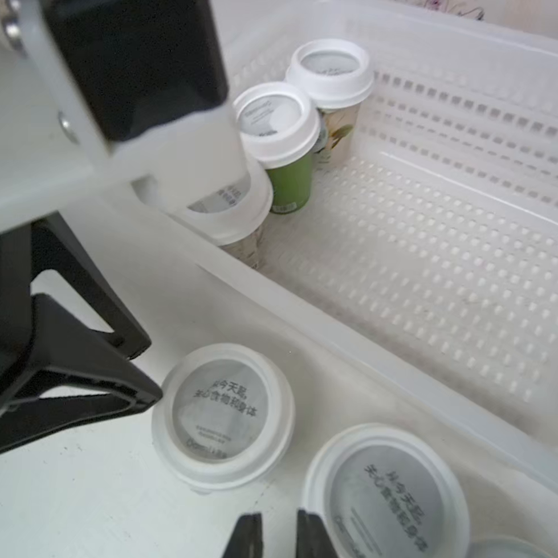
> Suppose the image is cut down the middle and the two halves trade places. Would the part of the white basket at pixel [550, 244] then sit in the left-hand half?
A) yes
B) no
A
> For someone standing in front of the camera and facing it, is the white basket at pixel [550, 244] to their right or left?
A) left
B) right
A
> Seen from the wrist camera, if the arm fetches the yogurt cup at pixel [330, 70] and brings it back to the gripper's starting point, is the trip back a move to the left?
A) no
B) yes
B
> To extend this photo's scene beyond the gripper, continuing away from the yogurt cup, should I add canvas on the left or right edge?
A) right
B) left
B
